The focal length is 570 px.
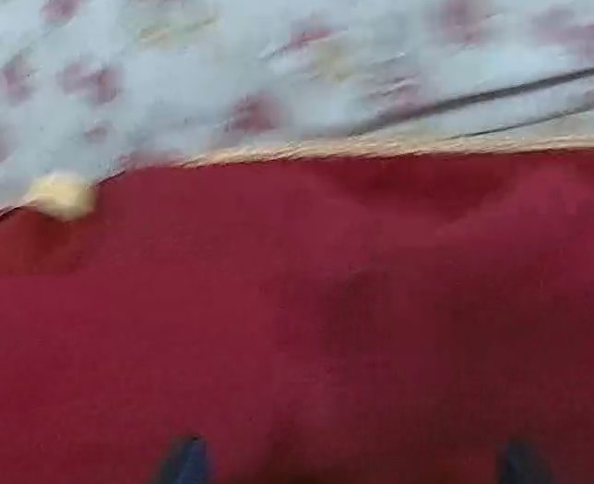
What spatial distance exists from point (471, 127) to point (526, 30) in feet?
0.191

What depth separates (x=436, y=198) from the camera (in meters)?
0.269

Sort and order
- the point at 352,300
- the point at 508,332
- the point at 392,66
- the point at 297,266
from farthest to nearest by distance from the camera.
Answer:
the point at 392,66 > the point at 297,266 > the point at 352,300 > the point at 508,332

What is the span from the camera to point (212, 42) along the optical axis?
284mm

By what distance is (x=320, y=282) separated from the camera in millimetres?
226

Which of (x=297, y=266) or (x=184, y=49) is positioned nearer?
(x=297, y=266)

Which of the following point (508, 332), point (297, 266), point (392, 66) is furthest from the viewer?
point (392, 66)

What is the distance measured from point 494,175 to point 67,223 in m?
0.224

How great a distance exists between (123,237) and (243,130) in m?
0.086

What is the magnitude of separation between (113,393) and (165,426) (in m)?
0.030

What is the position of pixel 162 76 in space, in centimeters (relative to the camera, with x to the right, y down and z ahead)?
(-7.4, -9.1, 29.6)

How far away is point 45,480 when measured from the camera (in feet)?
0.578

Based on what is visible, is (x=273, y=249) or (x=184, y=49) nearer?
(x=273, y=249)

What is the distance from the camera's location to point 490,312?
18.3 cm

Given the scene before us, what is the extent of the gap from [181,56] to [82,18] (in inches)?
2.69

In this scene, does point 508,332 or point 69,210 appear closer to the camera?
point 508,332

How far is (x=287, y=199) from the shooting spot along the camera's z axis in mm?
271

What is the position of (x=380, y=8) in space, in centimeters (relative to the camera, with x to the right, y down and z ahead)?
(3.9, -11.6, 26.1)

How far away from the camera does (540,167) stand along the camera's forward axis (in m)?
0.268

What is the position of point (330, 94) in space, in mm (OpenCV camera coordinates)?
(16, -76, 284)

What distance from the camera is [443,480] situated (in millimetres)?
145

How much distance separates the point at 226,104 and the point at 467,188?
0.134 metres

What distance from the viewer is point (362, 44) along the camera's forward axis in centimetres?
26.9
